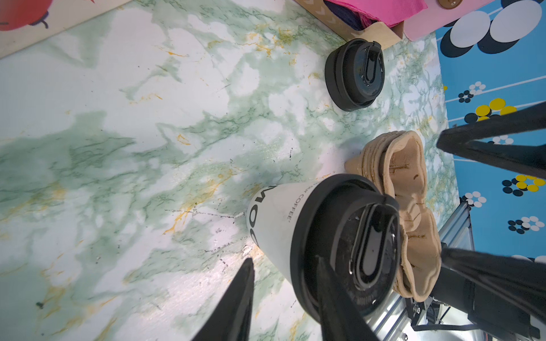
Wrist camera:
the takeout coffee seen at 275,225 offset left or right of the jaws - Left by 0.5 cm.
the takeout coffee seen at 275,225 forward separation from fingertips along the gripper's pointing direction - 3.7 cm.
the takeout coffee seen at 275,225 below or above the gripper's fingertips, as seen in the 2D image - Above.
